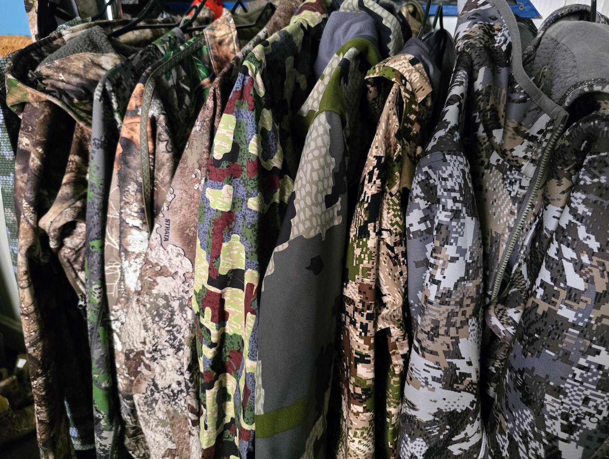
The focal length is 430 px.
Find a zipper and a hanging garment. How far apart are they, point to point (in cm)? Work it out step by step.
Zipper: pixel (527, 205), depth: about 51.2 cm
Hanging garment: pixel (150, 183), depth: about 67.2 cm
Gap in the image plane: about 51.0 cm
Depth gap = 67.2 - 51.2 = 16.0 cm
Total distance = sqrt(gap in the image plane^2 + depth gap^2) = sqrt(51.0^2 + 16.0^2) = 53.5 cm
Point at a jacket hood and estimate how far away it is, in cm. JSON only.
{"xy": [72, 65], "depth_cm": 67.8}
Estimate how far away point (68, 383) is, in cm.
90.3
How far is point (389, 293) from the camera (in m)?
0.567
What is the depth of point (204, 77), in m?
0.748
